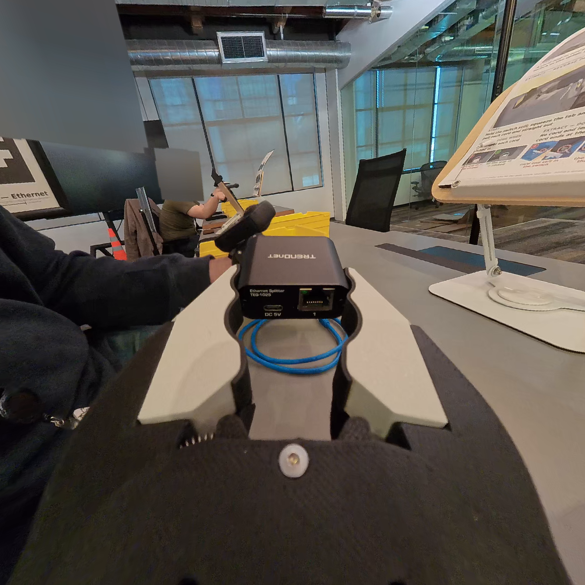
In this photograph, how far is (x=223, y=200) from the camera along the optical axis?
1.978 m

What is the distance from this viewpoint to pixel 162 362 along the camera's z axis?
75 millimetres

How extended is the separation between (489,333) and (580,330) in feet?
0.306

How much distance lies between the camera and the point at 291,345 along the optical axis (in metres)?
0.356

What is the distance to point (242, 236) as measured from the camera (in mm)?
332

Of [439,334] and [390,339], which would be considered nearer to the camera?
[390,339]

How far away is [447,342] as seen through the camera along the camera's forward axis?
316 mm

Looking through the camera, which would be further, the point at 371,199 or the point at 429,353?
the point at 371,199

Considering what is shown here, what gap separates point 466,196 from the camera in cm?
37.6

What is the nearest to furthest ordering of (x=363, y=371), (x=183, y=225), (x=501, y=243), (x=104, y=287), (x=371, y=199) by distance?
1. (x=363, y=371)
2. (x=104, y=287)
3. (x=371, y=199)
4. (x=183, y=225)
5. (x=501, y=243)

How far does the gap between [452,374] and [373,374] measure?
0.024m

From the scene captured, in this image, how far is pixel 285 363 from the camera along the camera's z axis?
310 millimetres

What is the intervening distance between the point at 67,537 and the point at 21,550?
25.3 centimetres

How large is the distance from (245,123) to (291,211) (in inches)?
149.56

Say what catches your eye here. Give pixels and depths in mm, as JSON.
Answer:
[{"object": "dark sleeve", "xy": [126, 294], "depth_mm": 384}, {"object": "slim power socket", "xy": [274, 307], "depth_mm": 118}, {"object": "small black switch", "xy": [291, 269], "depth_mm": 121}]

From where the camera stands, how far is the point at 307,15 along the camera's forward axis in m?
3.332

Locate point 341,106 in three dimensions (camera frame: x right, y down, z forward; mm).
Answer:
(922, -3529, 4656)

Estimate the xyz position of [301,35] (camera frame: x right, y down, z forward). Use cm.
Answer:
(14.6, -432.7, 413.7)
